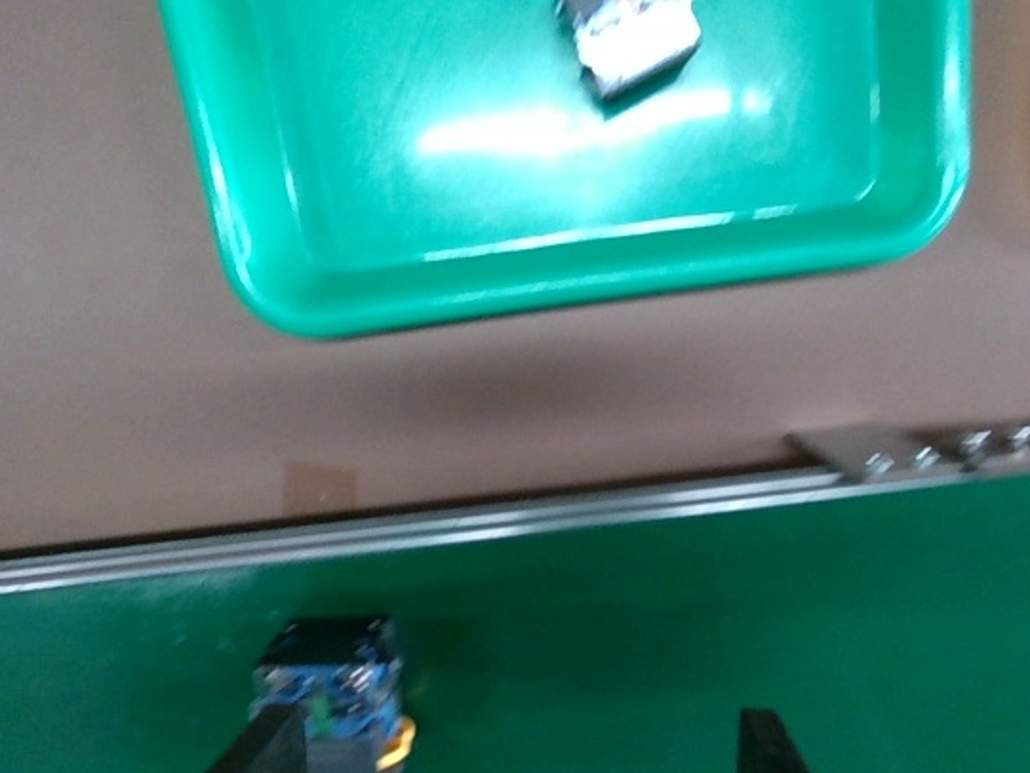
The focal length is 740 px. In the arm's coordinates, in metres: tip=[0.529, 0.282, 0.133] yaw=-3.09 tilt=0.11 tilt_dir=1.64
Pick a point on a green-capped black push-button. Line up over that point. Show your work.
Green-capped black push-button: pixel (336, 733)
Where the gripper would land: (540, 599)
Gap right in the image ≈ -0.059 m
Gap up in the image ≈ -0.028 m
Image right, in the arm's axes = (cos(yaw), sin(yaw)) = (cos(-3.09), sin(-3.09)) = (-0.999, -0.052)
Image up, in the arm's axes = (-sin(yaw), cos(yaw)) = (0.052, -0.999)
Move = gap right × image right + gap up × image up = -0.059 × (-0.999, -0.052) + (-0.028) × (0.052, -0.999) = (0.057, 0.031) m
Goal = tip + move = (0.529, 0.282) + (0.057, 0.031) = (0.586, 0.313) m
Distance to move = √(0.057² + 0.031²) = 0.065 m
Lined up before moving (within 0.02 m)? 0.065 ≥ 0.02, so no
